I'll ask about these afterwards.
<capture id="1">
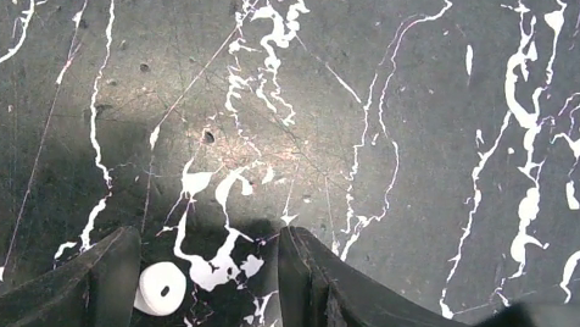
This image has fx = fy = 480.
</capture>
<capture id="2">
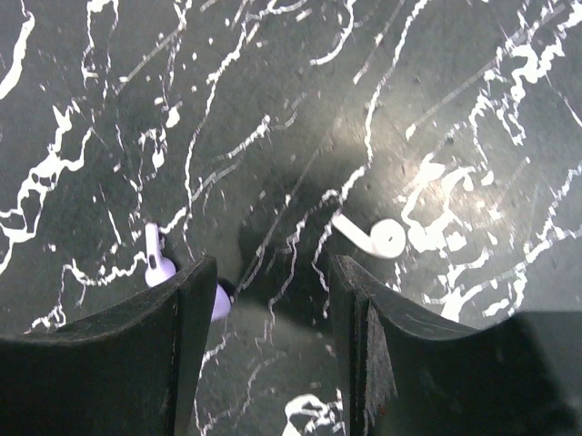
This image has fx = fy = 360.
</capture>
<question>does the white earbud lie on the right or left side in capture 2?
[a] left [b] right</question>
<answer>[b] right</answer>
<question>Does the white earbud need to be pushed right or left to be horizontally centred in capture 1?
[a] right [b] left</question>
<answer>[a] right</answer>
